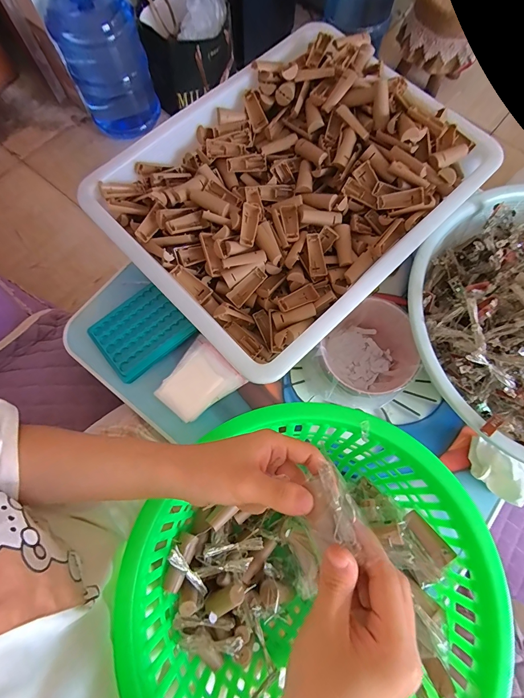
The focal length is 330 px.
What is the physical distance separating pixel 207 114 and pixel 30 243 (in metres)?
0.951

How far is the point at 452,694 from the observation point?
11.16 inches

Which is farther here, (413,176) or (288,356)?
(413,176)

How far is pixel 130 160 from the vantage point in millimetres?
398

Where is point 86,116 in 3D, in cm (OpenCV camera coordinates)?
(-67.3, -89.1, 128.1)

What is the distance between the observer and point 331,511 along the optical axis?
0.729 ft

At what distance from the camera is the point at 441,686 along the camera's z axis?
28.7 centimetres

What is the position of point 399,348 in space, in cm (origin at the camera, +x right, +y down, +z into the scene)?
(18.4, 0.0, 44.6)

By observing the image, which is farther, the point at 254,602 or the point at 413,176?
the point at 413,176

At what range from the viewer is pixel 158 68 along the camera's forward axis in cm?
122.8

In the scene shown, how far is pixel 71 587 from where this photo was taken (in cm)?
24.3

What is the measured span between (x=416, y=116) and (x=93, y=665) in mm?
614

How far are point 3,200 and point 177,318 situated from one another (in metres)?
1.049

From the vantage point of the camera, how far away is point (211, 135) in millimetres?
447

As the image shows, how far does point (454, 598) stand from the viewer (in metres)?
0.315

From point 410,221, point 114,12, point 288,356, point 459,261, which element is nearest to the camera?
point 288,356

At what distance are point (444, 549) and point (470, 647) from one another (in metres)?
0.080

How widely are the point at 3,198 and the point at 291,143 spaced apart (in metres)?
1.106

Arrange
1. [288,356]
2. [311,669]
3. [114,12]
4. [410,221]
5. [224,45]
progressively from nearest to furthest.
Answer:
1. [311,669]
2. [288,356]
3. [410,221]
4. [114,12]
5. [224,45]

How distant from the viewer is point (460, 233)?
1.420 ft

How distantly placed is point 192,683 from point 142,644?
3.04 inches

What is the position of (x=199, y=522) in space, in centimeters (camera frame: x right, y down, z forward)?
(-7.0, 19.5, 37.3)

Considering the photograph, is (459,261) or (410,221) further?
(459,261)
